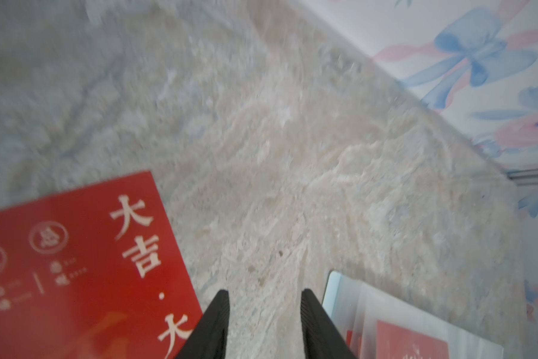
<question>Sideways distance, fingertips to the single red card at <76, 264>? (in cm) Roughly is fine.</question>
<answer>10 centimetres to the left</answer>
